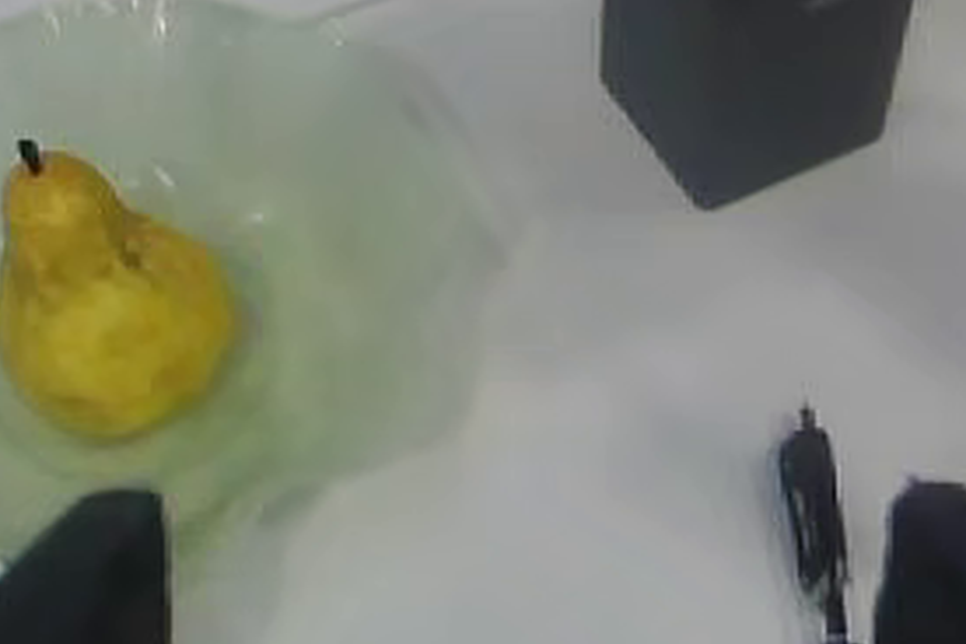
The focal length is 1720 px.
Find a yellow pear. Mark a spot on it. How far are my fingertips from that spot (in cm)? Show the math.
Where the fingertips would meet: at (520, 609), depth ~ 12.0 cm
Yellow pear: at (117, 316), depth ~ 48.6 cm
Forward = object depth - fingertip depth = 48.6 - 12.0 = 36.6 cm
Right of the fingertips ~ -10.7 cm
Down from the fingertips ~ 1.4 cm
Distance = sqrt(forward**2 + right**2 + down**2) = sqrt(36.6**2 + (-10.7)**2 + 1.4**2) = 38.2 cm
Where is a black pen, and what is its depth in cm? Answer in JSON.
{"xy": [810, 467], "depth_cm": 50.6}
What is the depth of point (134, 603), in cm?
10.6
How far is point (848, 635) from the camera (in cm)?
47.5
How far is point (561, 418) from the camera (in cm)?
52.8
